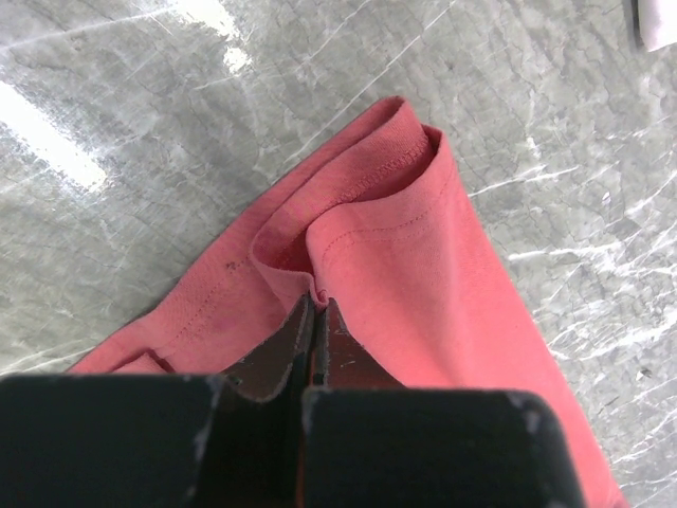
### camera to the point at (347, 344) longer than camera to the point at (46, 153)?
A. Yes
B. No
B

### Report the depth value at the point at (507, 313).
A. 230 mm
B. 112 mm
A

### Measured from the camera, is the point at (632, 211) farther than the point at (34, 206)?
A. Yes
B. No
A

### The point at (376, 134): more than 300 mm from the lens or not?
A. Yes
B. No
B

